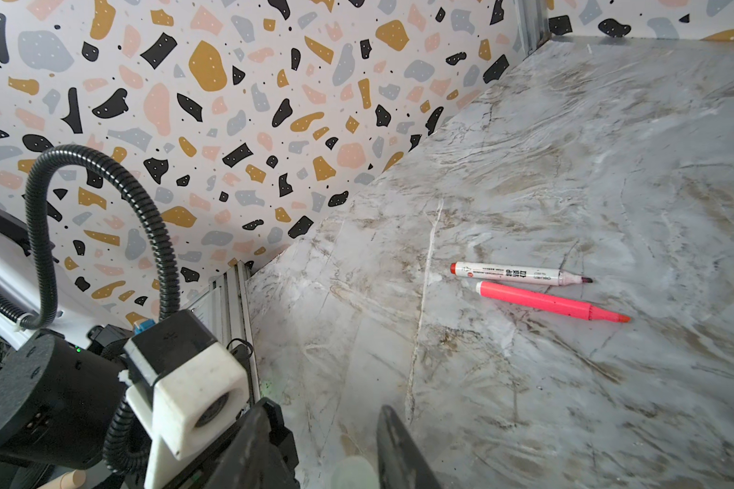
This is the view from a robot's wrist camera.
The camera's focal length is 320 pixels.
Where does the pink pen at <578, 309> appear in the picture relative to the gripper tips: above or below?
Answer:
above
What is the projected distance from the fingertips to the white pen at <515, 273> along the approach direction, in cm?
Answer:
about 22.3 centimeters
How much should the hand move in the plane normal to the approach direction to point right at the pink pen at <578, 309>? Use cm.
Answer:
right by 23.5 centimeters; down by 9.2 centimeters
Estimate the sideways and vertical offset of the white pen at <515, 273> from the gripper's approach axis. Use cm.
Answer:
right by 20.9 centimeters; down by 9.2 centimeters
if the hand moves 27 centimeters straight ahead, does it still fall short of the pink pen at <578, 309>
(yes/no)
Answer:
no
